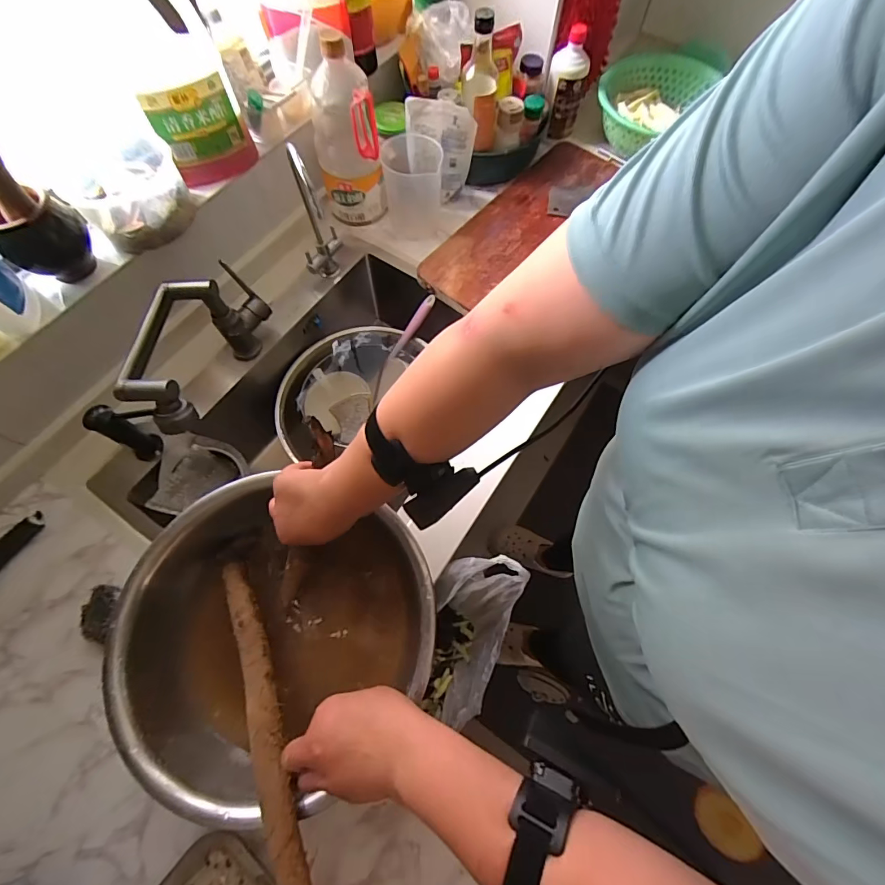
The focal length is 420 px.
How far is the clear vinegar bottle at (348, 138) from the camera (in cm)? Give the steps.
Edge pixels: (328, 28), (357, 226)
Real size ~ 33.6 cm
Size in pixels = sqrt((357 - 328)**2 + (226 - 28)**2) = 200 px
Depth = focal length * real size / size in pixels = 420 * 33.6 / 200 = 70.6 cm
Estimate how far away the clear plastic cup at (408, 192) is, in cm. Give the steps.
Edge pixels: (410, 132), (418, 238)
Real size ~ 20.2 cm
Size in pixels = sqrt((418 - 410)**2 + (238 - 132)**2) = 106 px
Depth = focal length * real size / size in pixels = 420 * 20.2 / 106 = 80.0 cm
